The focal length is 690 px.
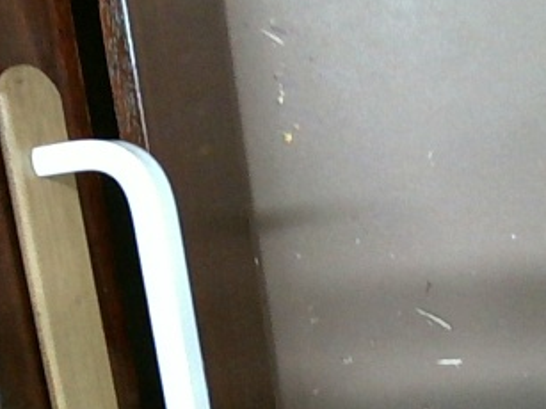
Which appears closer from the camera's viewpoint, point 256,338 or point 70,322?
point 70,322

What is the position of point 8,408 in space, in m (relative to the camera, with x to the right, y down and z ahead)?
(-0.060, 0.046, 0.150)

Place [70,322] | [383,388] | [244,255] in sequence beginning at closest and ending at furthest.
1. [70,322]
2. [244,255]
3. [383,388]

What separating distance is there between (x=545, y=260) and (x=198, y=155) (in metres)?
0.155

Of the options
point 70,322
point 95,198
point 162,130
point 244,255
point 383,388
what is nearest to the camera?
point 70,322

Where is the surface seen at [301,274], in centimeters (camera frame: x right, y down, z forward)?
(1.3, 3.3, 32.1)

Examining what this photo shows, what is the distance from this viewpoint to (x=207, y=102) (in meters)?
0.276

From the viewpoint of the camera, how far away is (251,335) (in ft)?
0.971

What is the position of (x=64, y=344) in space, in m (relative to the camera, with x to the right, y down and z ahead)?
(-0.052, 0.035, 0.169)

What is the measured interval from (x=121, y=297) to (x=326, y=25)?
165 mm

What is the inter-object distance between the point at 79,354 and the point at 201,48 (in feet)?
0.474

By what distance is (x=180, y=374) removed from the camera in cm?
16.8

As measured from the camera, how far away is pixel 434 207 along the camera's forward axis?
305 mm

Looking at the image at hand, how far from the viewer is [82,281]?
183 millimetres

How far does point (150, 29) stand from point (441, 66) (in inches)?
5.25

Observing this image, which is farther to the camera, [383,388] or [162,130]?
[383,388]

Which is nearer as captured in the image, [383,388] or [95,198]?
[95,198]

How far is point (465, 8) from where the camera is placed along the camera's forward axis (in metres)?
0.295

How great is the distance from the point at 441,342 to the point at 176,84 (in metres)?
0.165

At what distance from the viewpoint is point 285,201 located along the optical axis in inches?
12.60

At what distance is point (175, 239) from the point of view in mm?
170

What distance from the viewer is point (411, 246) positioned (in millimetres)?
309

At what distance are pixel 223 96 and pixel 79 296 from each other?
0.464 feet
